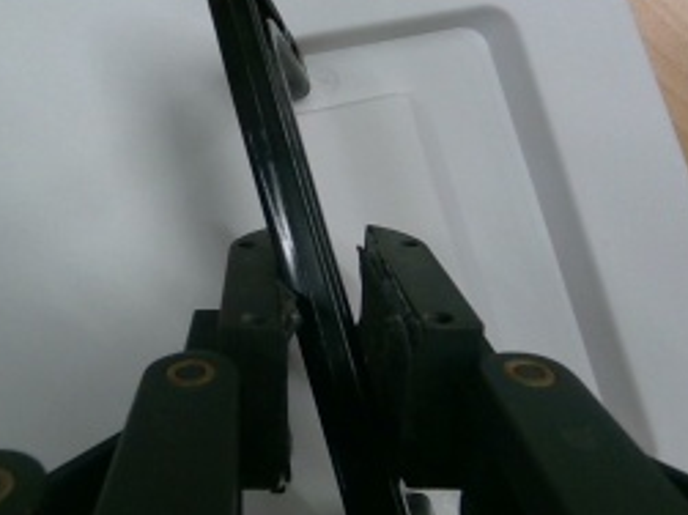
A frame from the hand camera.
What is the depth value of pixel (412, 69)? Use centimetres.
~16 centimetres

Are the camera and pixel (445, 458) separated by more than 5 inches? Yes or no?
no

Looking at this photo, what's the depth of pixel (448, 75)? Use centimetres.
~16 centimetres

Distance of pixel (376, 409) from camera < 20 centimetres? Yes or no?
yes

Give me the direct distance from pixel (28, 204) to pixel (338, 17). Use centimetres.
~9 centimetres

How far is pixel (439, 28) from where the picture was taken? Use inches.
~6 inches

